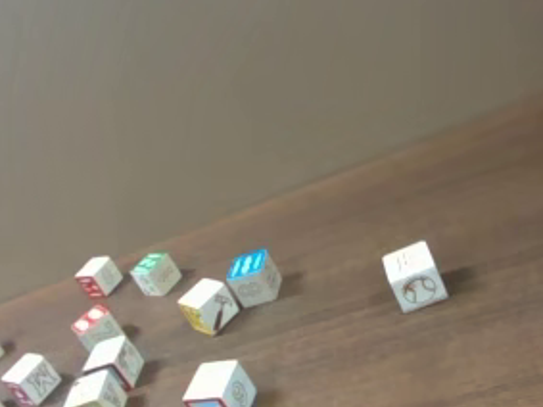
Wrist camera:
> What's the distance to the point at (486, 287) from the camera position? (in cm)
38.4 centimetres
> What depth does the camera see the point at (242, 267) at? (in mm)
483 millimetres
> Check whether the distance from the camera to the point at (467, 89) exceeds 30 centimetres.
yes
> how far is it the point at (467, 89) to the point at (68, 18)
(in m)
0.387 metres
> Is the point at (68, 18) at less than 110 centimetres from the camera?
yes
